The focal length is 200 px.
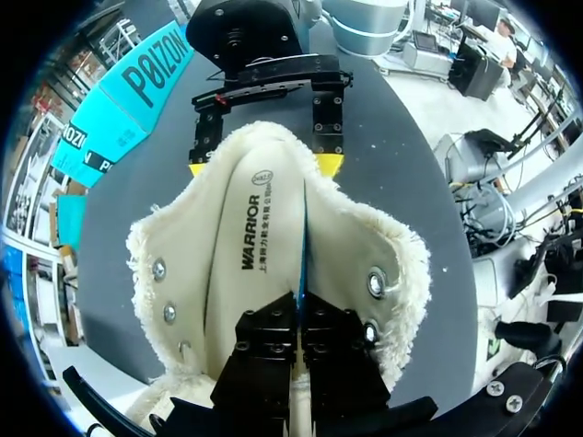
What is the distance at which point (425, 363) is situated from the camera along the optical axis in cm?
10.0

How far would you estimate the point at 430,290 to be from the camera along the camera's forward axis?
0.120 meters

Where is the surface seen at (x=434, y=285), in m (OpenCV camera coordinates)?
(0.116, 0.054, 0.120)

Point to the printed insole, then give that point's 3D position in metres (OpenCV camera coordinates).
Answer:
(239, 266), at (-0.032, 0.029, 0.114)

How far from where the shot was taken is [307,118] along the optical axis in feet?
0.607

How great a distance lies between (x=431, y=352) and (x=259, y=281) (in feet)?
0.513

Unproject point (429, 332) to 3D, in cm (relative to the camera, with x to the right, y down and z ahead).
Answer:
(11.3, 9.3, 10.9)

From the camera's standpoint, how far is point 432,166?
150 mm

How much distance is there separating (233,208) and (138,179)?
205 mm

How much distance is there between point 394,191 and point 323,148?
0.241ft

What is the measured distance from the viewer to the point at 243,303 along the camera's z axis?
10.5 centimetres

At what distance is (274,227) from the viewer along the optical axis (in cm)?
11.6

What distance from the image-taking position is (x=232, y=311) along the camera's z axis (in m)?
0.104

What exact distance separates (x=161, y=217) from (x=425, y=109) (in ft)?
5.425

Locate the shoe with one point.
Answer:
(367, 246)

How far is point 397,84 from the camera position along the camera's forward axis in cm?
113.9

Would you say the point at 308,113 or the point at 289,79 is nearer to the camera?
the point at 289,79

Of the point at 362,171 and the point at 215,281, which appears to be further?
the point at 362,171
